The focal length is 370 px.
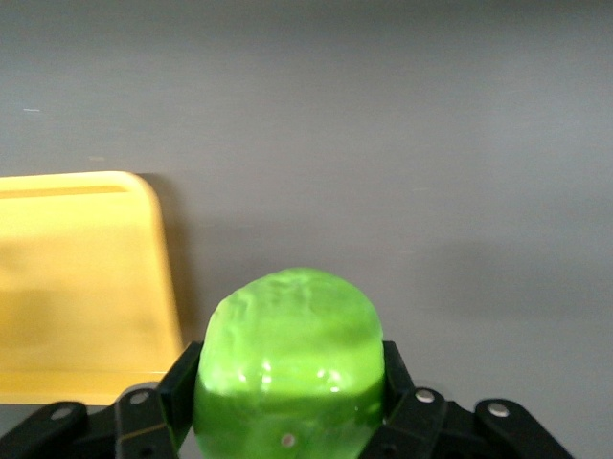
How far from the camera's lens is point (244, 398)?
0.373ft

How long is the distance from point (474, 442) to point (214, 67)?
0.346 metres

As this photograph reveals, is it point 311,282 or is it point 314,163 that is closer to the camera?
point 311,282

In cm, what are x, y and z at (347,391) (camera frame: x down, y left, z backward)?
(5.1, -1.2, -11.7)

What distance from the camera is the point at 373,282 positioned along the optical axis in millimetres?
376

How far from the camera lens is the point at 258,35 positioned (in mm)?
331

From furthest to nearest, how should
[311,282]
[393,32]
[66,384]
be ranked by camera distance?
1. [66,384]
2. [393,32]
3. [311,282]

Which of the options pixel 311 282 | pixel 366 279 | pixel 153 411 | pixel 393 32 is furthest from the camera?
pixel 366 279

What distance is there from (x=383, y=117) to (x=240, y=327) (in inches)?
10.54

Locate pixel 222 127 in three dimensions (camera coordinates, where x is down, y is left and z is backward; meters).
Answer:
(-0.099, 0.082, -0.353)

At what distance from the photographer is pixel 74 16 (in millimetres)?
343

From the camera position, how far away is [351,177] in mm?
353

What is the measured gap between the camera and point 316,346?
0.120m

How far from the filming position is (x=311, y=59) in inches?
13.05

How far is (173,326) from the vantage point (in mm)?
391

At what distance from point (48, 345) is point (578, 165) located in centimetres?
59.4

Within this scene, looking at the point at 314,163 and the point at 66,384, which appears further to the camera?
the point at 66,384

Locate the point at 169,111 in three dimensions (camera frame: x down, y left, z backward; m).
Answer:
(-0.115, 0.134, -0.355)

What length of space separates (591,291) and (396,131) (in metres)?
0.247

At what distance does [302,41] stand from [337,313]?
28.0cm

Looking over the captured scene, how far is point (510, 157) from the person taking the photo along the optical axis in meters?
0.335

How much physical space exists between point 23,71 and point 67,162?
93 mm

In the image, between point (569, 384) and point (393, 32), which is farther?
point (569, 384)
